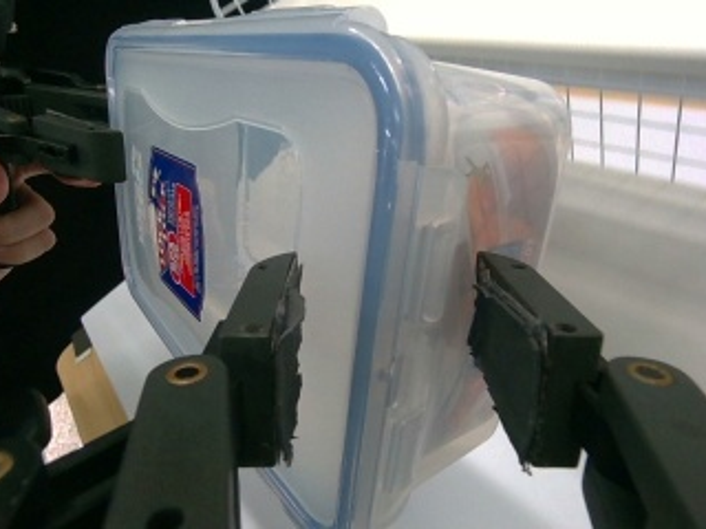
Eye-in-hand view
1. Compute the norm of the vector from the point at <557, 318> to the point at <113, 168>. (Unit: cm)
About 19.6 cm.
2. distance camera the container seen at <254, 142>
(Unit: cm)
Looks like 13.2 cm.
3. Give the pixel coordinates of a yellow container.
I can't answer that: there isn't a yellow container in the photo.
